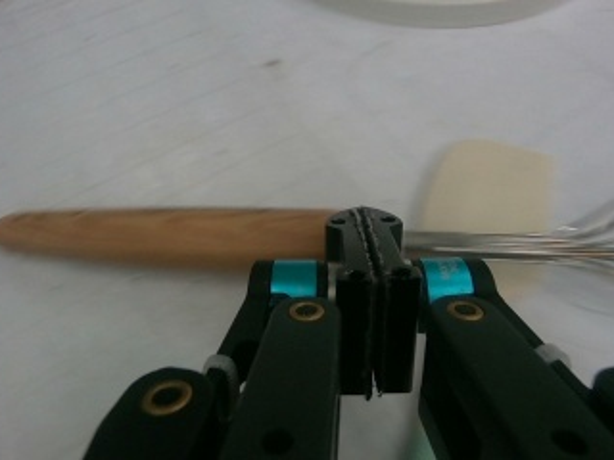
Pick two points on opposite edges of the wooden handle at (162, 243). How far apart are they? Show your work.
Actual span ≈ 1.8 cm
Opposite edges: (162, 209), (162, 265)
Span in pixels = 265 − 209 = 56 px
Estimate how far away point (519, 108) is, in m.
0.168
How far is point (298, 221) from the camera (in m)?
0.113
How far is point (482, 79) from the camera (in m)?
0.176
